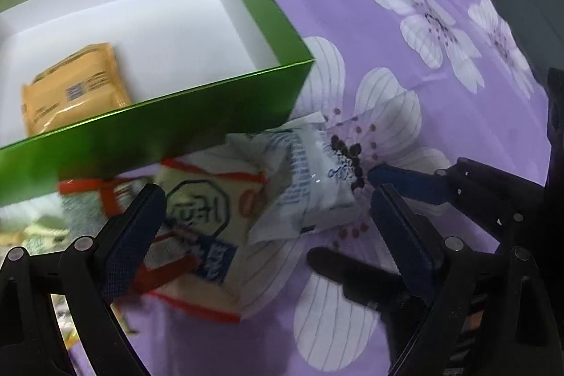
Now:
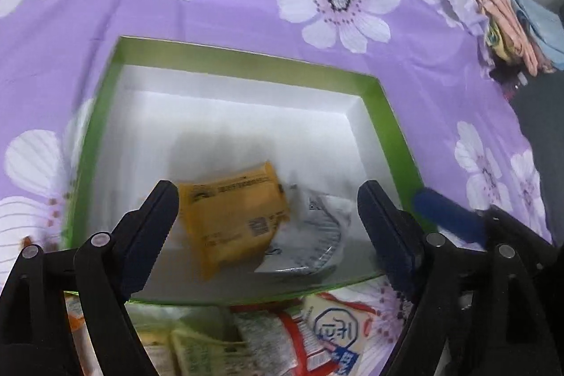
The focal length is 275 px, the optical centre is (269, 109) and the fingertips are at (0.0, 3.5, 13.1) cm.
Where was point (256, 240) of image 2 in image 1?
[71, 103]
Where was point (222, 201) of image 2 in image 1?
[50, 80]
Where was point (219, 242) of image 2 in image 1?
[43, 117]
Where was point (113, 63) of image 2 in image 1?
out of view
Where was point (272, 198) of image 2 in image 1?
[92, 65]
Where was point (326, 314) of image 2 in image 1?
[180, 190]
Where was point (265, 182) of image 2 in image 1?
[89, 53]
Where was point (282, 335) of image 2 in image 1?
[95, 210]
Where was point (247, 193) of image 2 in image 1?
[71, 66]
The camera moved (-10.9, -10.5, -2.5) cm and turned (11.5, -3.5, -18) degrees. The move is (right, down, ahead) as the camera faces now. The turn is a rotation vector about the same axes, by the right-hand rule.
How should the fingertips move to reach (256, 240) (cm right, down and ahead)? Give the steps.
In image 1: (71, 103)
Lens distortion: too large to triangulate
Estimated depth ≈ 18.1 cm
Right of the camera ≈ -0.9 cm
Down from the camera ≈ 9.3 cm
From the fingertips = (right, down, depth) - fingertips = (-0.9, 9.3, 18.1) - (0.0, 3.5, 13.1) = (-0.9, 5.8, 5.0) cm
Between the fingers? no
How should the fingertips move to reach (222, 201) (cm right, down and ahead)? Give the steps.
In image 1: (50, 80)
Lens distortion: too large to triangulate
Estimated depth ≈ 19.3 cm
Right of the camera ≈ -3.5 cm
Down from the camera ≈ 6.8 cm
From the fingertips = (right, down, depth) - fingertips = (-3.5, 6.8, 19.3) - (0.0, 3.5, 13.1) = (-3.5, 3.3, 6.2) cm
Between the fingers? no
